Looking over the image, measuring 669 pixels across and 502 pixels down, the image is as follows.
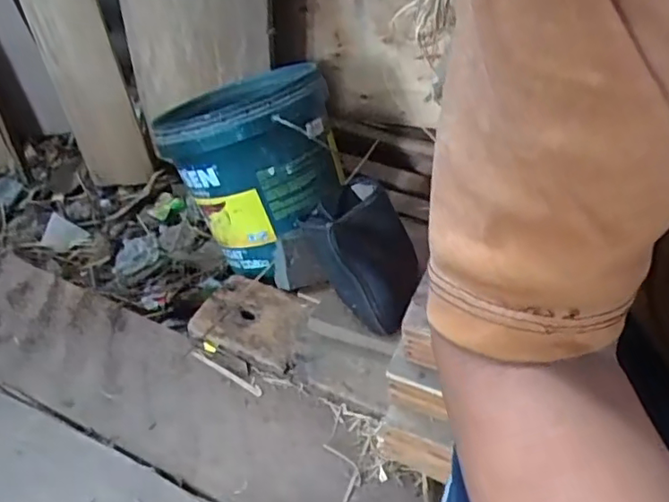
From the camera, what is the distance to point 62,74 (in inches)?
48.95

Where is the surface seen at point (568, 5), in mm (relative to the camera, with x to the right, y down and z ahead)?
(65, -68, 156)

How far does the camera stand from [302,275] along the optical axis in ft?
3.06

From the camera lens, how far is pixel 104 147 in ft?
4.29

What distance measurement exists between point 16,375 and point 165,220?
49.1cm

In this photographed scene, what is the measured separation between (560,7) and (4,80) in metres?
1.51

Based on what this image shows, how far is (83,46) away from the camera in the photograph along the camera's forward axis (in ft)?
3.88

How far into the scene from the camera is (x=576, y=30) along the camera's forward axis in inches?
6.19

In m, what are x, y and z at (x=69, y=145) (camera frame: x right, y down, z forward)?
(-0.691, -0.275, 1.537)

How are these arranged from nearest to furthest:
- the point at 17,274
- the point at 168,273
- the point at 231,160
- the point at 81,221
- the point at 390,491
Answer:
the point at 390,491
the point at 231,160
the point at 17,274
the point at 168,273
the point at 81,221

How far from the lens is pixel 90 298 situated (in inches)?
40.58

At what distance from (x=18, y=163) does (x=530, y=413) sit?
5.133 ft

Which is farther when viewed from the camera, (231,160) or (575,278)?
(231,160)

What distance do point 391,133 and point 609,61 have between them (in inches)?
40.45

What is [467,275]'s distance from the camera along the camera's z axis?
20.4 cm

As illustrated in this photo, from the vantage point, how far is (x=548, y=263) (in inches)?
7.15

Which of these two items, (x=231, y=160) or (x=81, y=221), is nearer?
(x=231, y=160)

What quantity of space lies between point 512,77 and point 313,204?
78.7 centimetres

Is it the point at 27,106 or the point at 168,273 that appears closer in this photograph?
the point at 168,273

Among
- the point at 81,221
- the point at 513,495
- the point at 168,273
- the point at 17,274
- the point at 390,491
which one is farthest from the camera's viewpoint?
the point at 81,221

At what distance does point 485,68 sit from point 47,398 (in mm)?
883

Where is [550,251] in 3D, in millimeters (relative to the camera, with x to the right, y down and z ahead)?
(69, 0, 180)

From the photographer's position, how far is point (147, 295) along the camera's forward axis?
1.18m
